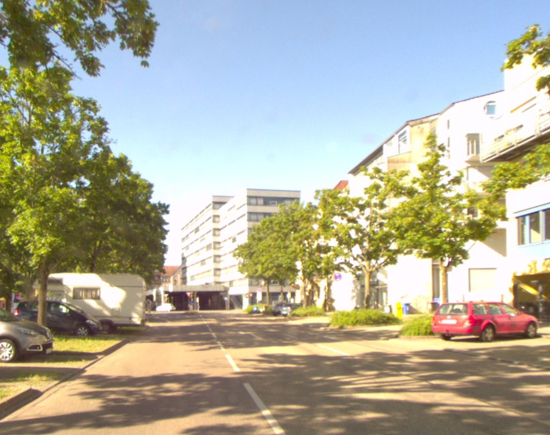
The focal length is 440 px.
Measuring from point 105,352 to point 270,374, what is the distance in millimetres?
6106

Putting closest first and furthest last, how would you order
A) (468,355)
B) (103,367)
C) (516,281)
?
(103,367) < (468,355) < (516,281)

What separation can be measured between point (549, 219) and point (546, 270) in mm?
4186

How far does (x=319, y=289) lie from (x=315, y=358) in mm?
50880

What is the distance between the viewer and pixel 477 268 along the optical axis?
136ft

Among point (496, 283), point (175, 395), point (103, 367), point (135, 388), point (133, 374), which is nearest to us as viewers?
point (175, 395)

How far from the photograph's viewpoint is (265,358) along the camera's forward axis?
12.6 meters

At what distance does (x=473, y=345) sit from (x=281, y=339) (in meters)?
7.01

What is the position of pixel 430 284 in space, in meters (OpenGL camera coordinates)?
(13.24, -6.26, -42.29)

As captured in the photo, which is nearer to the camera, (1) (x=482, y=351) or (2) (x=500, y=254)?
(1) (x=482, y=351)

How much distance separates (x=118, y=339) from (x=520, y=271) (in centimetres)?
2161

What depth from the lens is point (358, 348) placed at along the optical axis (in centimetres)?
1587

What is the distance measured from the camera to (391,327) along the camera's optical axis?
27266mm

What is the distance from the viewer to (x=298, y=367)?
35.5 feet

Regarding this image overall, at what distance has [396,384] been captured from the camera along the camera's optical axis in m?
8.96

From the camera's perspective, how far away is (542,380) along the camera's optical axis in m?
9.99

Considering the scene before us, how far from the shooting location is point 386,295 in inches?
1713

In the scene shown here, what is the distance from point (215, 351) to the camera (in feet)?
46.2

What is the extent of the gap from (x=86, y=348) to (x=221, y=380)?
22.7ft

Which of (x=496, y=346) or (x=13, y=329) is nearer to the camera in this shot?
(x=13, y=329)

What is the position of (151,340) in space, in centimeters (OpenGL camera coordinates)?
(-547, -529, -1819)

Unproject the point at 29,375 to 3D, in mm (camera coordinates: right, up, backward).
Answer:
(-5607, -3508, -8782)

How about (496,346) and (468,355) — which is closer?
(468,355)
